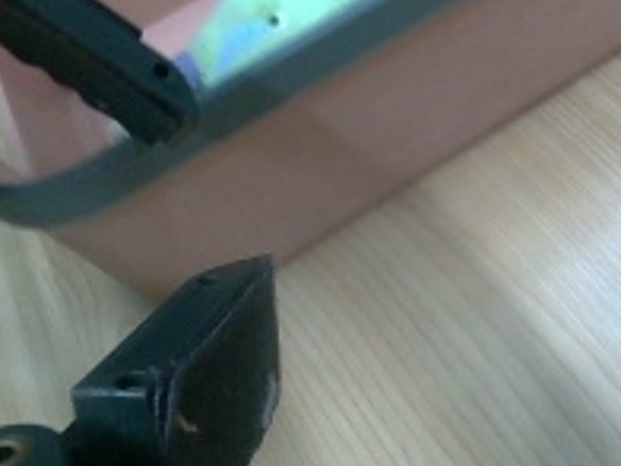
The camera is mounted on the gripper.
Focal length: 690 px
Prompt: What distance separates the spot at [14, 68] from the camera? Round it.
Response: about 32 centimetres

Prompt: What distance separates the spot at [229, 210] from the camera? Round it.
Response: about 23 centimetres

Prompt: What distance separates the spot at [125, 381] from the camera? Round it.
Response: about 7 centimetres

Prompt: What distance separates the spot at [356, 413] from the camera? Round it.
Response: about 22 centimetres

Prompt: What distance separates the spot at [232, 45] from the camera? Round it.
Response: about 27 centimetres

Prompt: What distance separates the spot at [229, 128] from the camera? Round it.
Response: about 20 centimetres

